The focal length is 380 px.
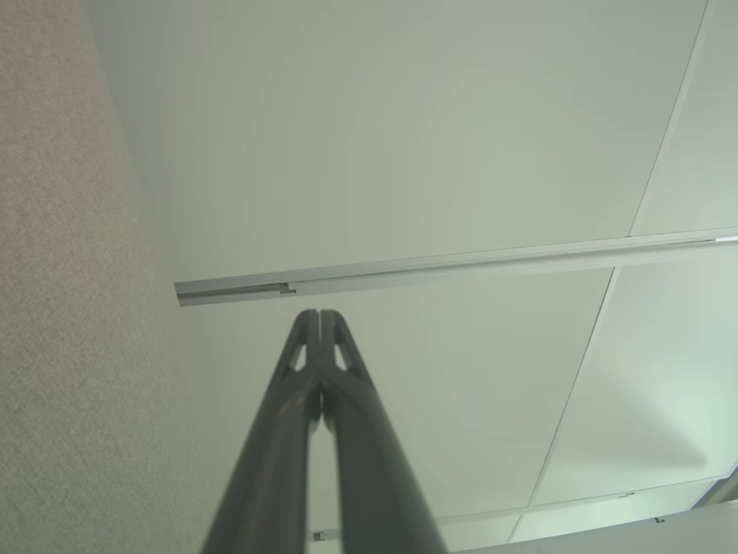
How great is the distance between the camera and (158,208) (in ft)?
2.236

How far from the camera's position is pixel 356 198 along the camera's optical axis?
0.772m

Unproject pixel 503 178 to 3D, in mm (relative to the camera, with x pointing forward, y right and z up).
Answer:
(824, 279, 206)

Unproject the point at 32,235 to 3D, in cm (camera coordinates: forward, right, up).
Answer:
(19.5, -19.6, 2.5)

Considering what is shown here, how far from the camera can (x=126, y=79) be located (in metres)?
0.580

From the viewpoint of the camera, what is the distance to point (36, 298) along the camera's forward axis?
190 mm

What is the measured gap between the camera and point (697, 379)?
1.333 metres

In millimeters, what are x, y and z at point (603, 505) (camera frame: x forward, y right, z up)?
(1586, 979, -951)

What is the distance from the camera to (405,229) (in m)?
0.830

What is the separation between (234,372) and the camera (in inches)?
35.78

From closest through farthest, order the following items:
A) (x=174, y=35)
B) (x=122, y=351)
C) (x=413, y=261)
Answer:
(x=122, y=351) → (x=174, y=35) → (x=413, y=261)

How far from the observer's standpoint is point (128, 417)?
0.897 feet

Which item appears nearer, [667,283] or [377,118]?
[377,118]

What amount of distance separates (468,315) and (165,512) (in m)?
0.807

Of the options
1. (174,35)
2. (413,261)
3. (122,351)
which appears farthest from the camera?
(413,261)

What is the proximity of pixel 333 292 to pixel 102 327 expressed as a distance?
0.619m

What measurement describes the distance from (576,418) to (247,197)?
4.166 ft

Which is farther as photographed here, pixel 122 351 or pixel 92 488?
pixel 122 351

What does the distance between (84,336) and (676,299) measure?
1383 mm

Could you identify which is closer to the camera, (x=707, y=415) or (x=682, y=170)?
(x=682, y=170)

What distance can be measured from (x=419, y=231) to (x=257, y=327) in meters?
0.433

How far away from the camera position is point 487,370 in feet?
3.603

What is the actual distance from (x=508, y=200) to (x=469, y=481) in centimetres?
103.3
